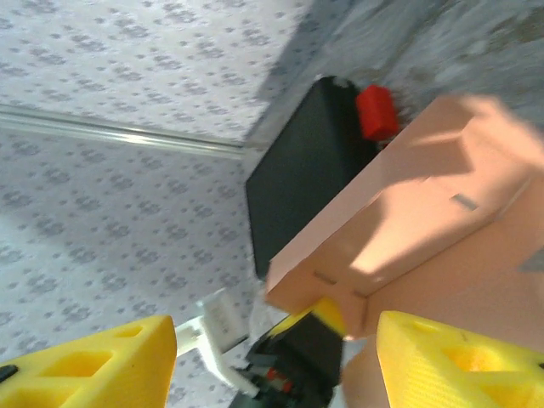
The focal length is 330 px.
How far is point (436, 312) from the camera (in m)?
0.25
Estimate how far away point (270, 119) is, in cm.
74.2
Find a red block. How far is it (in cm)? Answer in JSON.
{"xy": [375, 101], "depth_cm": 38.9}
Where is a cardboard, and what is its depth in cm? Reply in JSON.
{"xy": [443, 212], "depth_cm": 22.7}
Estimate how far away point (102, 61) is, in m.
0.60
